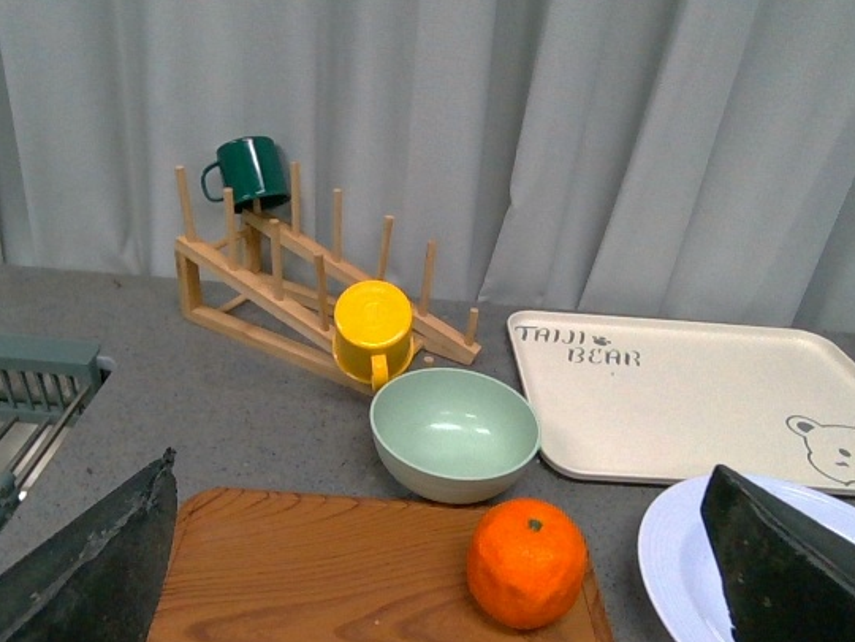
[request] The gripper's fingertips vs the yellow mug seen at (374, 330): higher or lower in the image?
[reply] The gripper's fingertips are lower in the image.
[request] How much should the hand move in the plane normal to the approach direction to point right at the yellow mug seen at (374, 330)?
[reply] In the gripper's frame, pointing the fingers straight at the yellow mug seen at (374, 330) calls for a shift of 1 centimeter to the left and 17 centimeters down.
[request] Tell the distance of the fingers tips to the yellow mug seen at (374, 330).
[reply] About 43 centimeters from the yellow mug seen at (374, 330).
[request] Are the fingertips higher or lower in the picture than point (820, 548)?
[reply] The fingertips are higher in the picture.
